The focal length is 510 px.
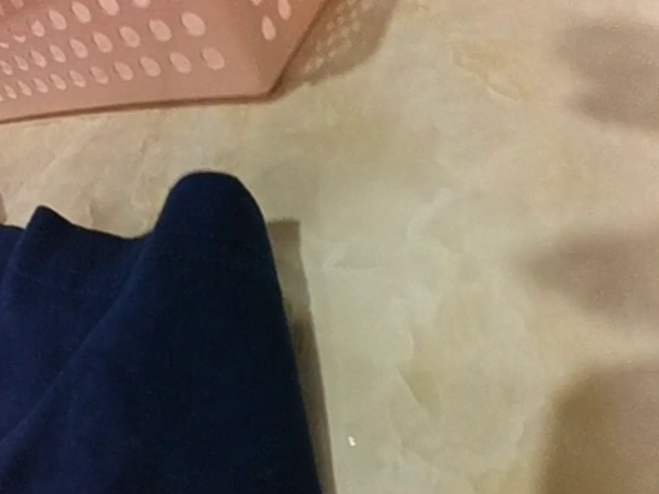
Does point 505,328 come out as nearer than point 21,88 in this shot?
Yes

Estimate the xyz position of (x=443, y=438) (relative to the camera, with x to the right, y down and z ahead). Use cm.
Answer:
(2.5, 4.2, 10.3)

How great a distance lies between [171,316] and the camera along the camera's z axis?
0.110 m

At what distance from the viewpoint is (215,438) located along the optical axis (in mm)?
100

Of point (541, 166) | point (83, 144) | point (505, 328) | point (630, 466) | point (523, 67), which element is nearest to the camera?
point (630, 466)

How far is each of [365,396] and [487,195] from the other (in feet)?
0.211

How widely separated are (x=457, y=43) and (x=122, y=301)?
145 mm

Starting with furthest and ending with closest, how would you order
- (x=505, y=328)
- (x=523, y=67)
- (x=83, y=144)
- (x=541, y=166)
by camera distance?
(x=83, y=144) > (x=523, y=67) > (x=541, y=166) > (x=505, y=328)

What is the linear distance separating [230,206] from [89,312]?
5.7 centimetres

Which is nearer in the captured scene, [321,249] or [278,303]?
[278,303]

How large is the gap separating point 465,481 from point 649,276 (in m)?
0.068

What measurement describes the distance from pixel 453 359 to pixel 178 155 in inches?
4.86

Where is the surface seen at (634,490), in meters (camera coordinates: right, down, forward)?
(0.065, 0.050, 0.085)

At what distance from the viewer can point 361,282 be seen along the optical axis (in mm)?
130

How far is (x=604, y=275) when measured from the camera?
0.113 metres

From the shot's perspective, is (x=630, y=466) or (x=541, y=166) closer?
(x=630, y=466)

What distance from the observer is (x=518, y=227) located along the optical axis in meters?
0.126

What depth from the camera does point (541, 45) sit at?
164mm

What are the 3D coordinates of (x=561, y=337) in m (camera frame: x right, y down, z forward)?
(0.054, 0.021, 0.108)

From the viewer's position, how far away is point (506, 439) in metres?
0.099

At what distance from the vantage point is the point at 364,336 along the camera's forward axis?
122 millimetres

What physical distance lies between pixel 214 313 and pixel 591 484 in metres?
0.091

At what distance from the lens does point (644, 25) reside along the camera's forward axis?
0.158 m
